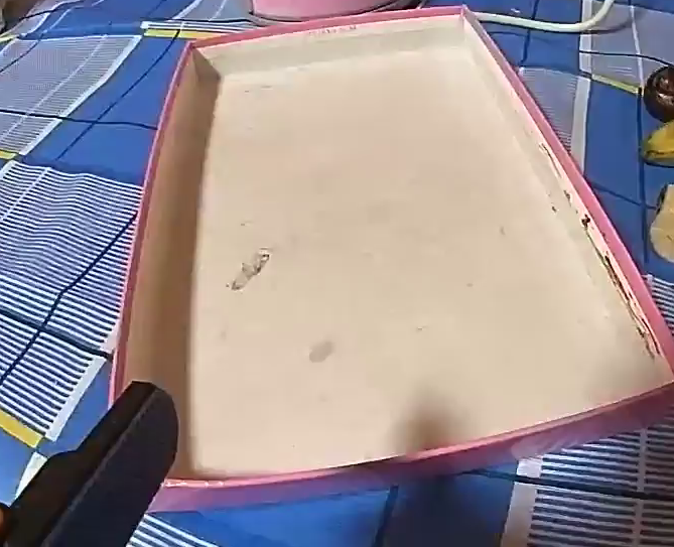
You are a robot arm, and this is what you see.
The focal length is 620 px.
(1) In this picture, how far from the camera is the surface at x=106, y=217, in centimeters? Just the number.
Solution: 31.2
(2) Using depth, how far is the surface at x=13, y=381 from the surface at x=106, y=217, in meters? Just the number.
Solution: 0.106
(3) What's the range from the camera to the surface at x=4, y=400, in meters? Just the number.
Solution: 0.233
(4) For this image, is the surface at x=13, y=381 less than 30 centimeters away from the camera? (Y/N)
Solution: Y
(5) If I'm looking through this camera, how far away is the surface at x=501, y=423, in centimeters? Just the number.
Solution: 20.5
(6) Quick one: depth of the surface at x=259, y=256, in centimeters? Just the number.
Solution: 27.5
